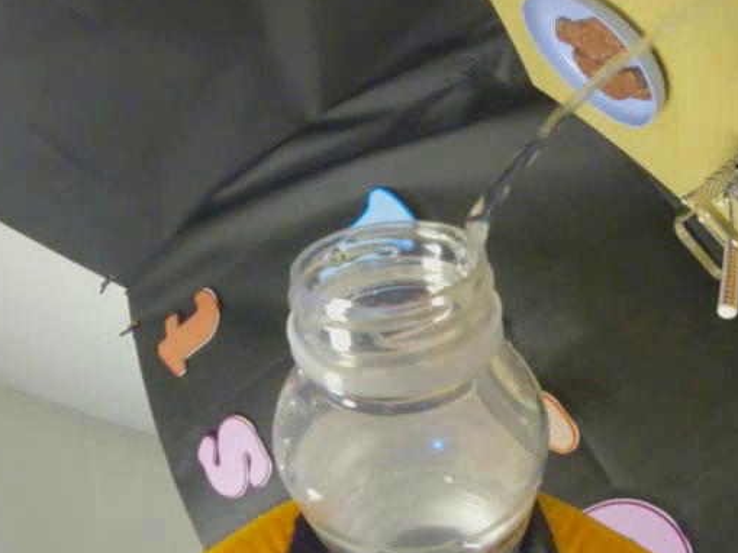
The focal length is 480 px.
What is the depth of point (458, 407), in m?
0.09
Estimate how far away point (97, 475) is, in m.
1.84
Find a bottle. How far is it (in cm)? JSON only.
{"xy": [411, 430], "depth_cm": 9.0}
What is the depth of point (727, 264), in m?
0.29
